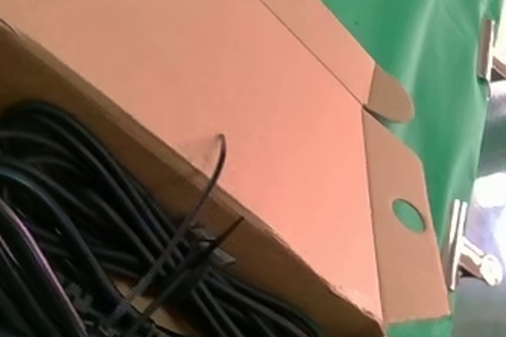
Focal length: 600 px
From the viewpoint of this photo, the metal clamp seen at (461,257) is 464 mm away.
